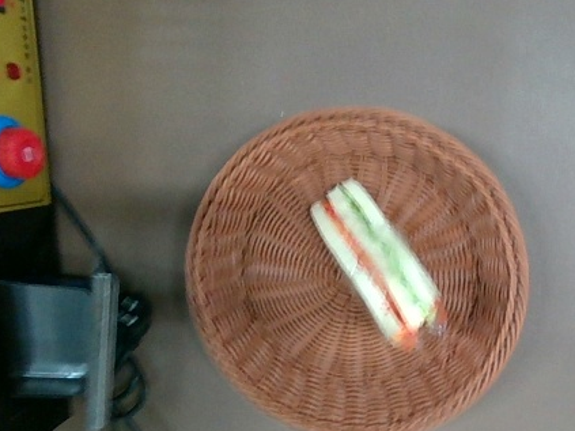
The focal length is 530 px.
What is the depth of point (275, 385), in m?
0.499
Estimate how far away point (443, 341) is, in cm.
49.3
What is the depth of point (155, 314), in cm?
53.6
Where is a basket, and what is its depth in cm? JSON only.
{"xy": [283, 322], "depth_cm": 50.8}
